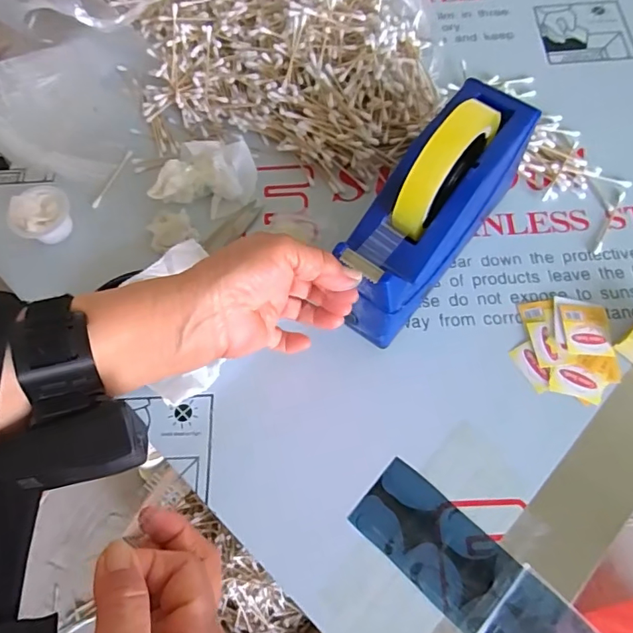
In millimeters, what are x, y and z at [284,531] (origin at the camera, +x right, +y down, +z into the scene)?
(-24, 157, 358)

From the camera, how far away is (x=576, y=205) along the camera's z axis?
1.487 feet

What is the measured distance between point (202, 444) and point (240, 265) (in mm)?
173

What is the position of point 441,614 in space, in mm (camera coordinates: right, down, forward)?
(85, 202, 333)

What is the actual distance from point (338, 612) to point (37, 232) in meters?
0.395

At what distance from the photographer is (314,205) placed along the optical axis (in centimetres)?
47.2

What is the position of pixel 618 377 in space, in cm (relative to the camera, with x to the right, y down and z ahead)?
(23.9, 4.9, 39.1)

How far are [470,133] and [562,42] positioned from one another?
313 mm

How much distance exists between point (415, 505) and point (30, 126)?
511 millimetres

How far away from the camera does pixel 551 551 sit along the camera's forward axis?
13.54 inches

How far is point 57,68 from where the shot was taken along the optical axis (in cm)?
52.9

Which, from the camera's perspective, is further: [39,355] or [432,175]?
[432,175]

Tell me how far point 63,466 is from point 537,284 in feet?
1.246

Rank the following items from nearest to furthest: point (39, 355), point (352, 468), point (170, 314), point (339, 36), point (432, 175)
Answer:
point (39, 355), point (170, 314), point (432, 175), point (352, 468), point (339, 36)

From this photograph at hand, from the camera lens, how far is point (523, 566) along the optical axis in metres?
0.341

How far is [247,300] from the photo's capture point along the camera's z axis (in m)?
0.287

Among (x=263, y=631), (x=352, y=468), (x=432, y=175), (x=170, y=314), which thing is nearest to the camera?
(x=170, y=314)

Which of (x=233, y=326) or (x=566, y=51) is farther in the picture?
(x=566, y=51)

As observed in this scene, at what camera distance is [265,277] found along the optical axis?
11.38 inches

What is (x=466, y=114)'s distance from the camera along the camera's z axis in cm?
33.0

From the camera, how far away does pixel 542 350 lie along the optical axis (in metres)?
0.399

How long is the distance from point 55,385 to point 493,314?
1.089ft

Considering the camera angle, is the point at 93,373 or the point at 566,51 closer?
the point at 93,373
